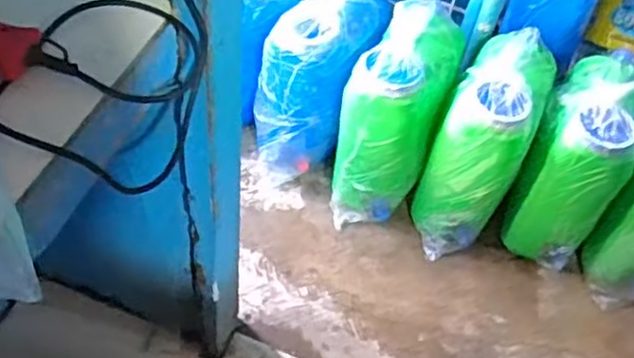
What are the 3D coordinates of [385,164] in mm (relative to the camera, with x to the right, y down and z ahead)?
(150, -31, 1543)

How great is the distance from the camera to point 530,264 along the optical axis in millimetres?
1637

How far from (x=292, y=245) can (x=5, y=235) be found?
44.79 inches

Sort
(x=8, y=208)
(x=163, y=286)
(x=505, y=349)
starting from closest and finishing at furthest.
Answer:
(x=8, y=208) → (x=163, y=286) → (x=505, y=349)

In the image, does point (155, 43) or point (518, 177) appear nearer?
point (155, 43)

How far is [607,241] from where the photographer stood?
59.43 inches

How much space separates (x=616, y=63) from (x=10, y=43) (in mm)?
1200

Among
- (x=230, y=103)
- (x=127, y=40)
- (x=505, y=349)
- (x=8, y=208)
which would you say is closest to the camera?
(x=8, y=208)

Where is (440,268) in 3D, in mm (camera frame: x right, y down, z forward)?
(286, 207, 1634)

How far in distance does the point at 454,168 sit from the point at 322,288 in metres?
0.394

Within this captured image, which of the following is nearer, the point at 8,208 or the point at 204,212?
the point at 8,208

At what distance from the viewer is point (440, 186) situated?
5.022 feet

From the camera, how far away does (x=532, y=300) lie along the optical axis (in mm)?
1587

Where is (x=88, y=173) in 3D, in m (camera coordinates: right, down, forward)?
(-0.206, -0.005, 0.632)

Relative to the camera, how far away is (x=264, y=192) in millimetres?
1726

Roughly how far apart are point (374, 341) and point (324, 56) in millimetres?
609

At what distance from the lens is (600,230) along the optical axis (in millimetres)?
1515

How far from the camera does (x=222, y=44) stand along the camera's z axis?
801 mm

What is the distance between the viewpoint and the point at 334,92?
155.6 cm

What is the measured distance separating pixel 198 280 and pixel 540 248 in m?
0.831

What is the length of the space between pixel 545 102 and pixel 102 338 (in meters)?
1.012

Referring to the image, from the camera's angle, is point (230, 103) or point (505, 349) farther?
point (505, 349)

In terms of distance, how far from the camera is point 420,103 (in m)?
1.421
